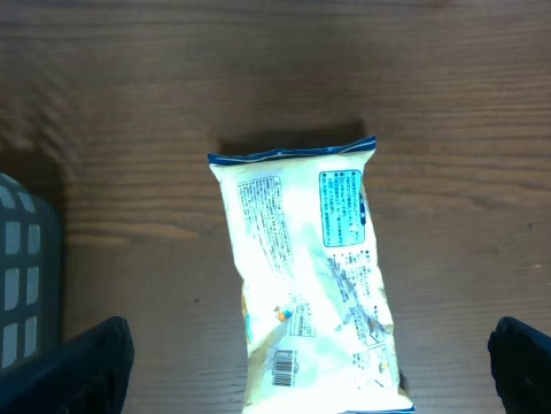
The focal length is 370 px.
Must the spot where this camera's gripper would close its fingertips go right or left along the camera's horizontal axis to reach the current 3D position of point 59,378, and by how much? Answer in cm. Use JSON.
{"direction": "left", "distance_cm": 4.8}

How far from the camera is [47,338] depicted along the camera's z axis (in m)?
0.303

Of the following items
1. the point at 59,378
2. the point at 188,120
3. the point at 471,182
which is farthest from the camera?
the point at 188,120

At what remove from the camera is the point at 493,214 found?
30.8 cm

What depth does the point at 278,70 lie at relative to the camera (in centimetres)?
33.9

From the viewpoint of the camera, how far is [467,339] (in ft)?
0.979

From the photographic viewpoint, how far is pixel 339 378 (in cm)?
26.3

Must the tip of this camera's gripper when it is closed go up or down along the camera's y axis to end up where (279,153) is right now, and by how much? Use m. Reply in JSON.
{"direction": "up", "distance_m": 0.077}

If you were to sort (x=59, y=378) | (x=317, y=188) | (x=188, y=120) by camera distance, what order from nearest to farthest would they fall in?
(x=59, y=378) → (x=317, y=188) → (x=188, y=120)

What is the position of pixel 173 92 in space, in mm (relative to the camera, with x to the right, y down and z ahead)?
(-91, -103, 345)

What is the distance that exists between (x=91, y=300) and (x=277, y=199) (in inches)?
7.33

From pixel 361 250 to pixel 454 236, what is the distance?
9.0cm

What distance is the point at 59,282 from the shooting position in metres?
0.331

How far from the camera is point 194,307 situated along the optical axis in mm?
323

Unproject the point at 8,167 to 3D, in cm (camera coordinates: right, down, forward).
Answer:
(-23.6, -3.5, 35.1)

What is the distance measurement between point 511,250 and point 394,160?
0.416 feet

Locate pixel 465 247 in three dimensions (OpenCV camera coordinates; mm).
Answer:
(164, 35, 307)

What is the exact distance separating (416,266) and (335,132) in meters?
0.135

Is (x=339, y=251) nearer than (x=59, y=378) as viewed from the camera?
No

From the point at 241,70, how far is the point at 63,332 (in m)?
0.274

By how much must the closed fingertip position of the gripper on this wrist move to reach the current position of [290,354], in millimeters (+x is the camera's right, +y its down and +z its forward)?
(4, 75, 181)

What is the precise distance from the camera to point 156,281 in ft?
1.077

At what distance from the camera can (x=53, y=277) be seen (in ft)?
1.041

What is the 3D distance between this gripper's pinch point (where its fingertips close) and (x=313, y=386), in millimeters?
196

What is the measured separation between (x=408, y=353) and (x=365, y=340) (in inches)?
2.50
